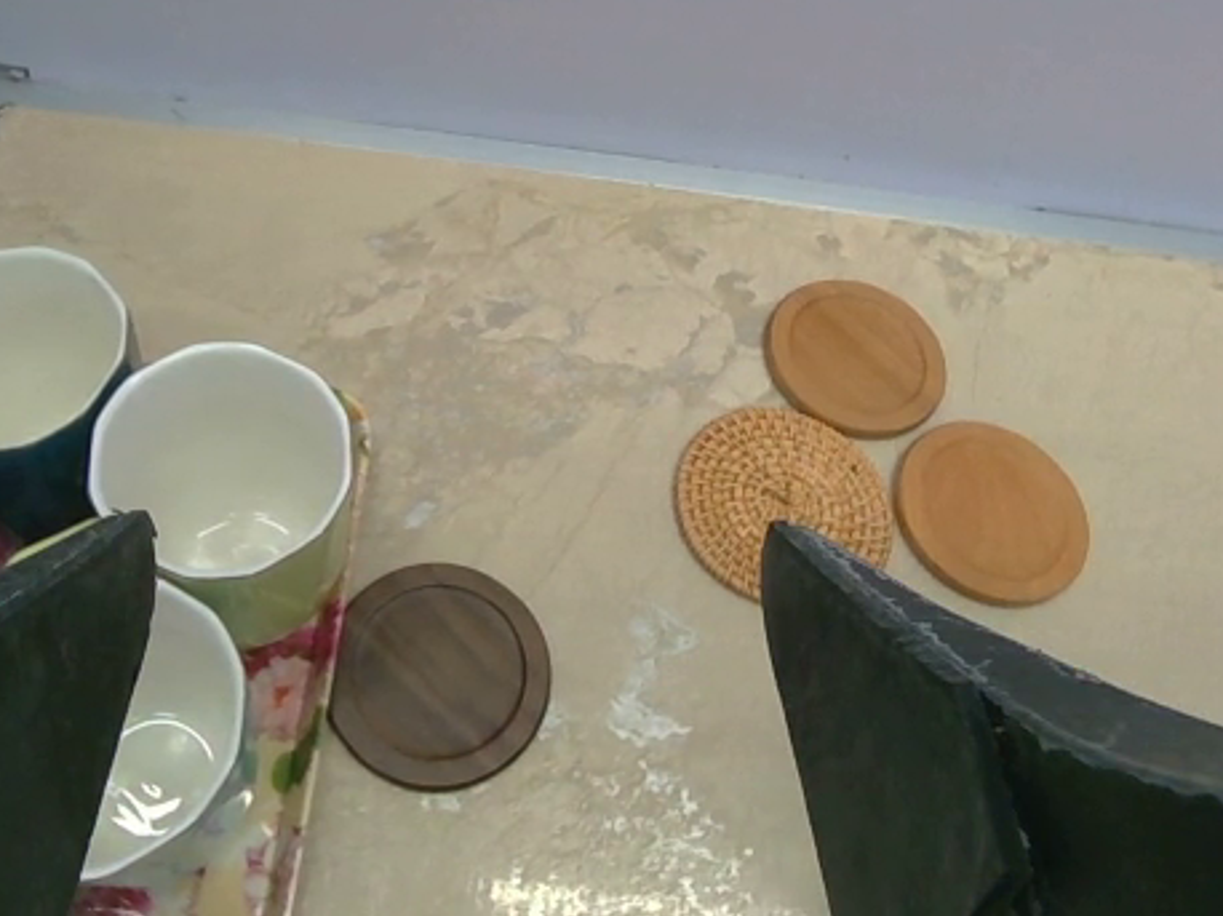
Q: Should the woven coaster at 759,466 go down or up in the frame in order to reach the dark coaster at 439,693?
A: down
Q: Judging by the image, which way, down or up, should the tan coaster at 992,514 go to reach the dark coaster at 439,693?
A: down
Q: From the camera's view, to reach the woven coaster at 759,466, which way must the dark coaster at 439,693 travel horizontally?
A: right
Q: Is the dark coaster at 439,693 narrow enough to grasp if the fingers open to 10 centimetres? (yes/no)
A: yes
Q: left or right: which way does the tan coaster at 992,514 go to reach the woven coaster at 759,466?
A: left
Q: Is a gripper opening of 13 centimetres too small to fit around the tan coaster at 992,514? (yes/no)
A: no
